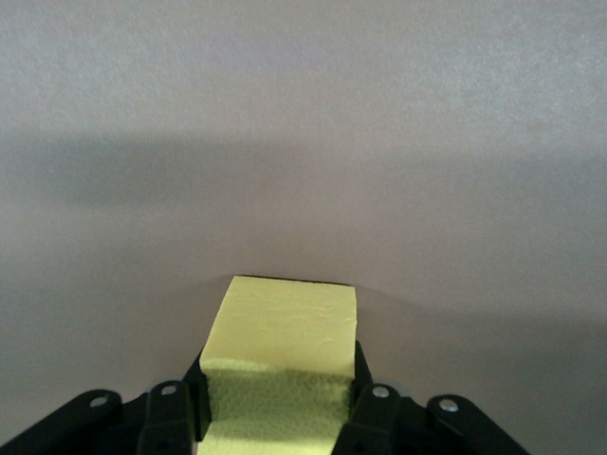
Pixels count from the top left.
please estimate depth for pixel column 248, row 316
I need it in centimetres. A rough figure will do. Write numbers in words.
Fifteen centimetres.
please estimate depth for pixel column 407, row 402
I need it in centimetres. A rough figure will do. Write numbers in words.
Twelve centimetres.
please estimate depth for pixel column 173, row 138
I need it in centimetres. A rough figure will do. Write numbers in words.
Seventeen centimetres.
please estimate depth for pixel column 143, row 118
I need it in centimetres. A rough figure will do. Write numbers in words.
Sixteen centimetres.
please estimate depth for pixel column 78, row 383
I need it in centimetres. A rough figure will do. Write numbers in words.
Twenty-one centimetres.
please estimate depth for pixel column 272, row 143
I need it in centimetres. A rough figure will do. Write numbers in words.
Sixteen centimetres.
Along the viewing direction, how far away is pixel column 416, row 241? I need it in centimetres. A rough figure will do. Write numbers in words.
Seventeen centimetres.
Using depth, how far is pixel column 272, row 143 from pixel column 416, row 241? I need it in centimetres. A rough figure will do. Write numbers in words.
Eight centimetres.
